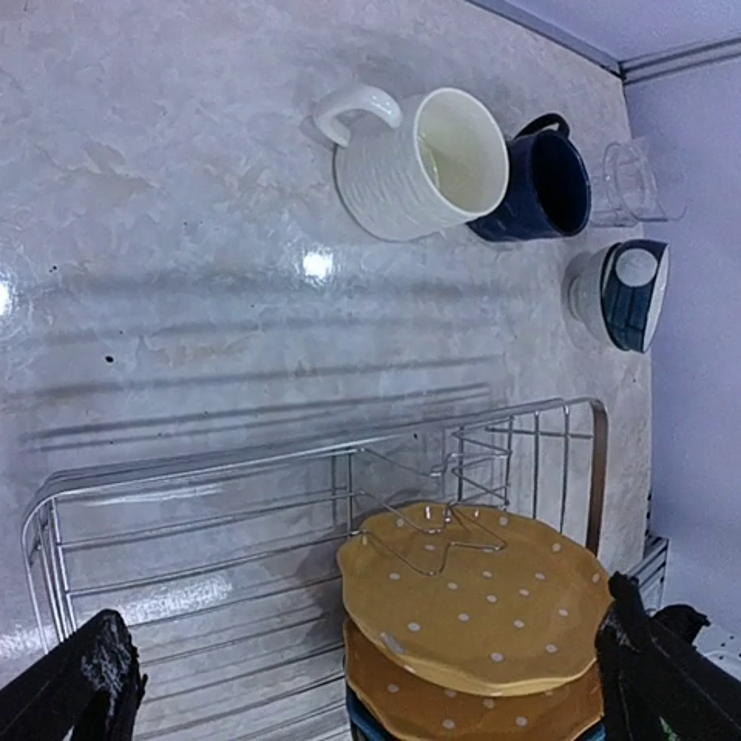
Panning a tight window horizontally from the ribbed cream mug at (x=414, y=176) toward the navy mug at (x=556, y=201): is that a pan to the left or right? right
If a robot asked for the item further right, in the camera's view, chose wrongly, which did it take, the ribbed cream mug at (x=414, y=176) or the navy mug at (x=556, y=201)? the ribbed cream mug
